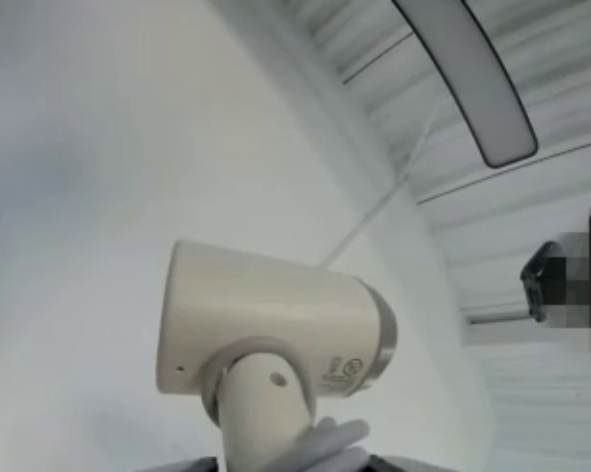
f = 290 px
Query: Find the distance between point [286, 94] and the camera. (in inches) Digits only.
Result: 45.9
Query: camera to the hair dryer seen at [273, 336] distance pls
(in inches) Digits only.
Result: 4.0
